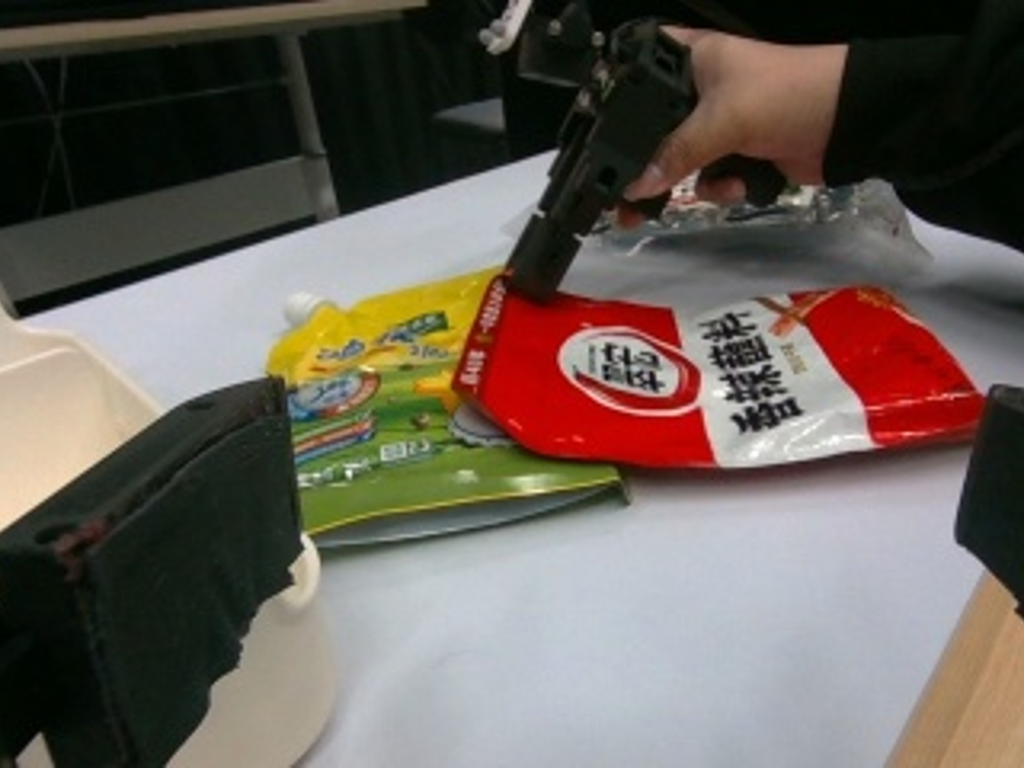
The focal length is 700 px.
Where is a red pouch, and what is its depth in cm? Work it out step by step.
Pixel: (795, 376)
Edge pixels: (459, 369), (971, 382)
Size in pixels = √((971 − 459)² + (382 − 369)²) = 512 px
True size ≈ 20.0 cm
Depth = focal length × true size / size in pixels = 700 × 20.0 / 512 = 27.3 cm
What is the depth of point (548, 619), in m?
0.21
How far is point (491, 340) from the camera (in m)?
0.29
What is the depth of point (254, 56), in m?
1.84
